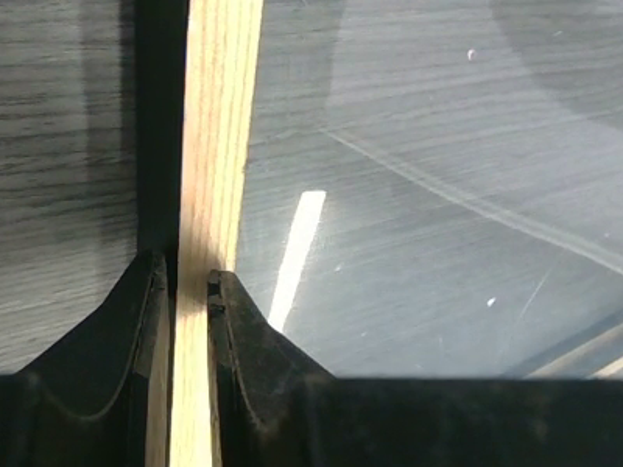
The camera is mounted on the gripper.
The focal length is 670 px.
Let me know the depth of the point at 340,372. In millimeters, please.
260 millimeters
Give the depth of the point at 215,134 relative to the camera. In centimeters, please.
13.5 centimeters
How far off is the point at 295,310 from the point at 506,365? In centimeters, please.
17.8 centimeters
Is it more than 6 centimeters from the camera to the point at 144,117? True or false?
True
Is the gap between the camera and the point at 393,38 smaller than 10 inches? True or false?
True
